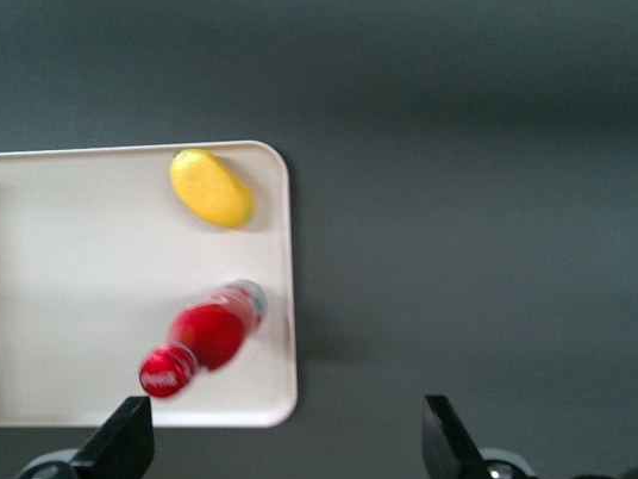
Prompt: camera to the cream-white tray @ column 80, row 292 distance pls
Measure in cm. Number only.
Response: 44.0

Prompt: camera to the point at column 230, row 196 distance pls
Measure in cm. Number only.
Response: 38.6

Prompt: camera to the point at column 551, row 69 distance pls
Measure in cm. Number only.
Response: 41.0

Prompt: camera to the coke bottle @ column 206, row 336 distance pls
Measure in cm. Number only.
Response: 28.9

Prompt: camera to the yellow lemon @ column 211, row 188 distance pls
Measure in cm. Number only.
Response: 38.4

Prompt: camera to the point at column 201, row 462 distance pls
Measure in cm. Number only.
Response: 44.5

